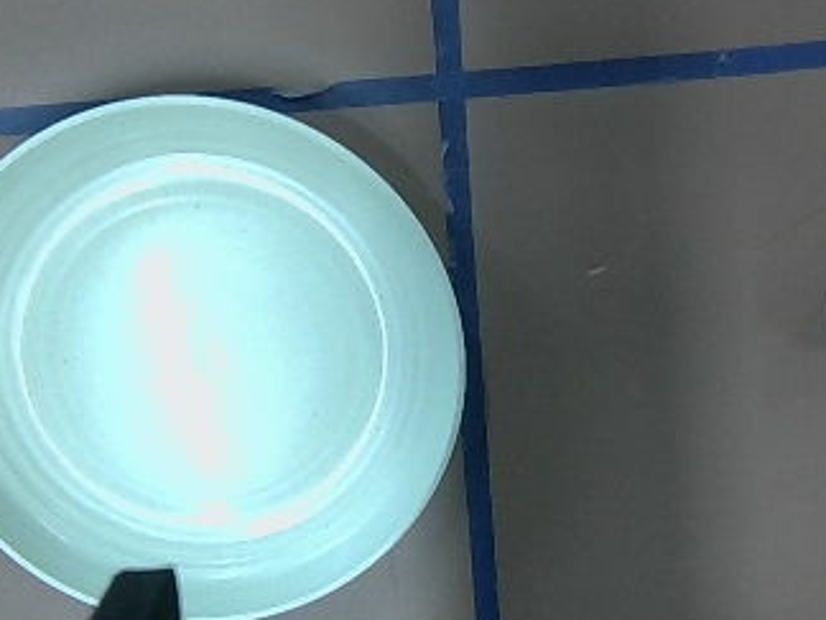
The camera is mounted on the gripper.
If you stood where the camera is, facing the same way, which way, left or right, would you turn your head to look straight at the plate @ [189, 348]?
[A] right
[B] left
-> [B] left
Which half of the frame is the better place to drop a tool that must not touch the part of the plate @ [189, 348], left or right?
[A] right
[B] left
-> [A] right
